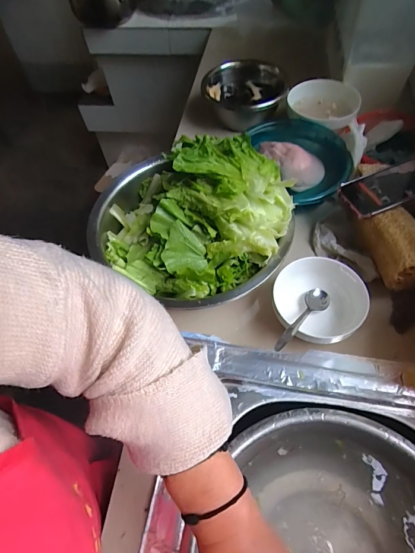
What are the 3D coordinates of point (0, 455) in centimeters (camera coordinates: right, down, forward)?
(-11.4, 9.9, 19.1)

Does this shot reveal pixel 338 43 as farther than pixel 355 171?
Yes

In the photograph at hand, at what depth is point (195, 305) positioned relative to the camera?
1.489 ft

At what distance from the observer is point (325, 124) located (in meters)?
0.723

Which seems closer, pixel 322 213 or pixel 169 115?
pixel 322 213

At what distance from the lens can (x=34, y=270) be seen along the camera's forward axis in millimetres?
215

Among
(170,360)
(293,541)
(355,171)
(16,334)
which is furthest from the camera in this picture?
(355,171)

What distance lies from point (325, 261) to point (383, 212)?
0.126 meters

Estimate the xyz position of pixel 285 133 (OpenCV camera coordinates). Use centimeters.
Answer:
(16.6, -30.7, 73.4)

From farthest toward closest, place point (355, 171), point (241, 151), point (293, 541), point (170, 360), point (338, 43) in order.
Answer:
point (338, 43) > point (355, 171) > point (241, 151) > point (293, 541) > point (170, 360)

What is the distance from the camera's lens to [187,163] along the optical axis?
491 millimetres

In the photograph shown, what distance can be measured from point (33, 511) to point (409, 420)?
0.467 m

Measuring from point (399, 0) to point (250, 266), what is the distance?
2.090 feet

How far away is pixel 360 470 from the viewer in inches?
18.47

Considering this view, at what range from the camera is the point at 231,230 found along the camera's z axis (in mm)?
500

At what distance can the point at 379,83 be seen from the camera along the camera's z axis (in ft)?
2.507

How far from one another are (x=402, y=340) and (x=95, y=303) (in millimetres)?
486

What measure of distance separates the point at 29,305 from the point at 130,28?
4.329ft

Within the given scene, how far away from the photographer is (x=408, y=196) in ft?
1.825

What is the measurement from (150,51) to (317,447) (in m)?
1.391

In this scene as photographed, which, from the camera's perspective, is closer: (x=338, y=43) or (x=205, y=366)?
(x=205, y=366)

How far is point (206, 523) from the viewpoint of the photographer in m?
0.283

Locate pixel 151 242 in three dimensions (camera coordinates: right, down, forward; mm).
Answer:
(-88, -53, 536)
